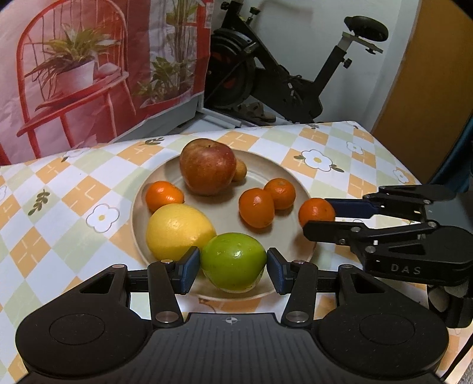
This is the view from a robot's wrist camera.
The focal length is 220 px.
- If paint floods the photo upward from the bottom, does the red apple located at (207,163) stay clear of it longer than the green apple located at (232,259)? Answer in JSON.
- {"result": "yes"}
- Plotting raw top-origin pixel (x, y) centers on a standard y-up chart, which point sits nearer the chart's bottom, the red apple located at (207,163) or the green apple located at (232,259)? Answer in JSON.
- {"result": "the red apple"}
